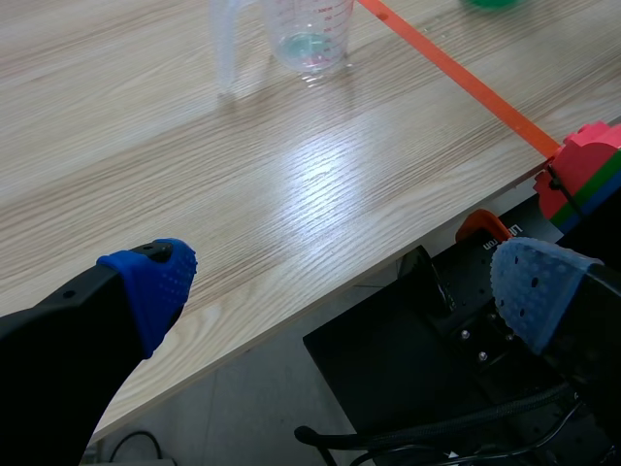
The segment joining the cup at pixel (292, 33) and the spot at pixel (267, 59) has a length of 0.052 m.
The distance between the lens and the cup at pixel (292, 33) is 0.327 m.
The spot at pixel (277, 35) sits 0.336 m from the camera.
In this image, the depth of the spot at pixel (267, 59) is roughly 0.371 m.
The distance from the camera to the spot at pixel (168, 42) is 0.390 m.
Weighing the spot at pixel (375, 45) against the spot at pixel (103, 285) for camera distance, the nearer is the spot at pixel (103, 285).
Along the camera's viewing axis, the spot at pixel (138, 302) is 0.089 m out.
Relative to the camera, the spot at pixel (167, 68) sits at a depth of 0.370 m.
